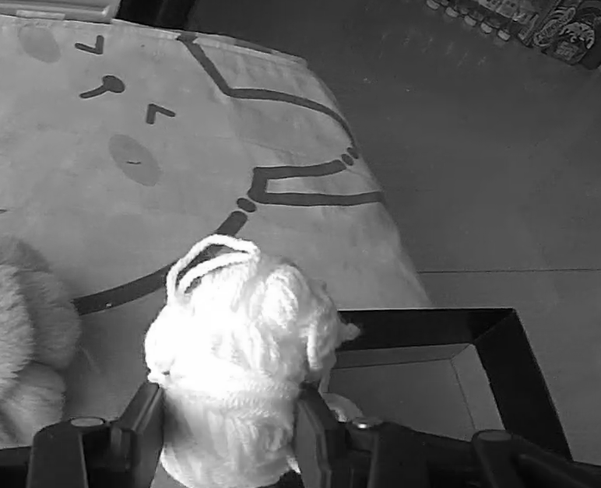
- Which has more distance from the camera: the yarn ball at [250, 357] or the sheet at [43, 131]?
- The sheet
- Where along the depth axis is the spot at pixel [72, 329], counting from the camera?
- 0.254 meters
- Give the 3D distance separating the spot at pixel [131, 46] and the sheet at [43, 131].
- 0.123 meters
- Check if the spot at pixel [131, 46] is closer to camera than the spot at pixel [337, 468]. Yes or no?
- No
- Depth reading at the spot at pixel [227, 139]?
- 0.434 meters
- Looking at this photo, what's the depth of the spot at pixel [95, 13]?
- 0.448 meters
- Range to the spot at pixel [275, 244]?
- 0.390 meters
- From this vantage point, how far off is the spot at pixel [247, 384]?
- 0.134 meters
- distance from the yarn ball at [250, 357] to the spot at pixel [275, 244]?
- 0.257 meters
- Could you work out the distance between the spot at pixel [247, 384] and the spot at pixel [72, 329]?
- 0.152 meters
